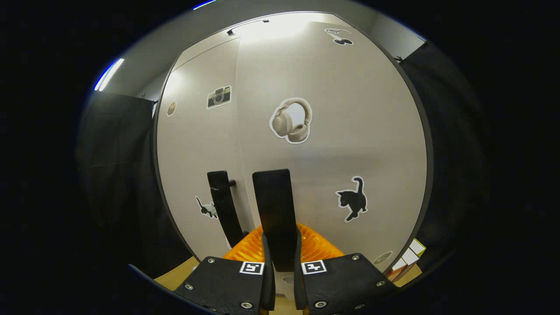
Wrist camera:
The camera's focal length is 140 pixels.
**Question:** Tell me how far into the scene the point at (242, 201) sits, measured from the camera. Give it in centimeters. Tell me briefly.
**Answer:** The point at (242, 201) sits about 19.3 cm away.

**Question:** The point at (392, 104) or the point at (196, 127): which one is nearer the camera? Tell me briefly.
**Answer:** Pretty sure it's the point at (392, 104).

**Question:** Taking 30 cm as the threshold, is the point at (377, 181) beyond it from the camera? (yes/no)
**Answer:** no

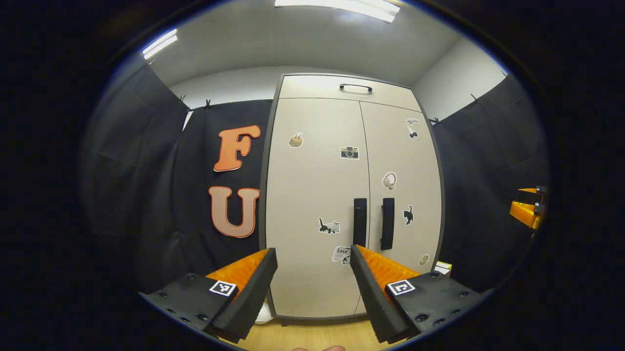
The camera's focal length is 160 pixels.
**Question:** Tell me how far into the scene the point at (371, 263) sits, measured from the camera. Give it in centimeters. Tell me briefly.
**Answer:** The point at (371, 263) sits about 10.3 cm away.

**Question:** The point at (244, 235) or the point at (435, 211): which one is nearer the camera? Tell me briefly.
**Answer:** Pretty sure it's the point at (435, 211).

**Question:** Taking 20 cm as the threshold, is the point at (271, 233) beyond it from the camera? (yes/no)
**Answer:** yes

